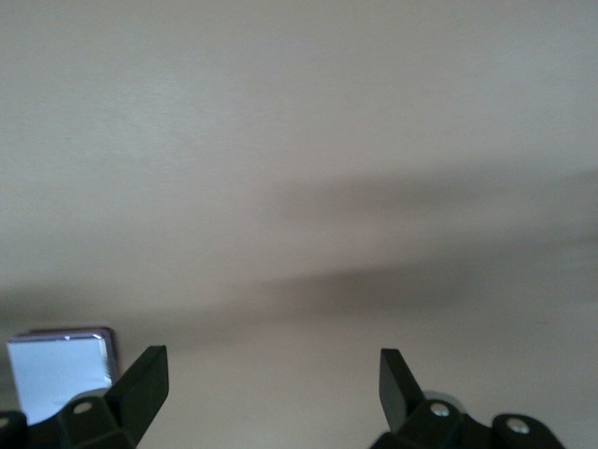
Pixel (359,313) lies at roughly 0.289 metres from the camera.
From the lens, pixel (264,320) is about 0.292 metres away.
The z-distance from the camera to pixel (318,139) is 0.262 metres.
